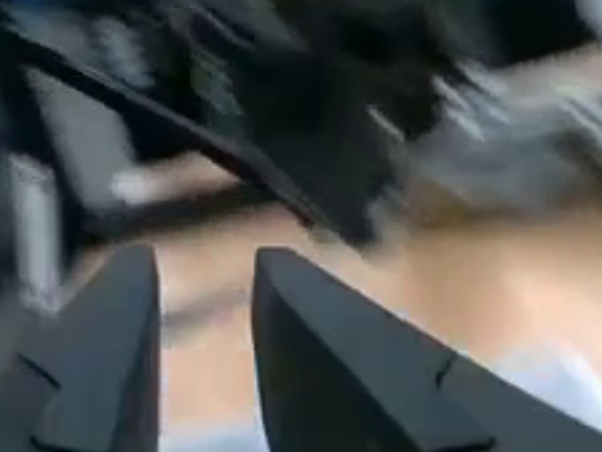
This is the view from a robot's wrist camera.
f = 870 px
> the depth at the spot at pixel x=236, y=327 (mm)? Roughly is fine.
The spot at pixel x=236, y=327 sits about 675 millimeters away.
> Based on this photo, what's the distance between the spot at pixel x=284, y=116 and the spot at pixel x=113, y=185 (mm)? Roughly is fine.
I'd say 617 millimeters.
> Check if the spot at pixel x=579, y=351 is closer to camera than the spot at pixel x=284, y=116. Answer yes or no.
No
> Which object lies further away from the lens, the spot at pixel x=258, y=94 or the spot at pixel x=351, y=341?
It's the spot at pixel x=258, y=94.
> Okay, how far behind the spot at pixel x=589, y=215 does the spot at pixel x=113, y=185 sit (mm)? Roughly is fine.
Just about 260 millimeters.
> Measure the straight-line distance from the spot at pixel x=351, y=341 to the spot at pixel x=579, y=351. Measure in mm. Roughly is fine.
Around 511 millimeters.
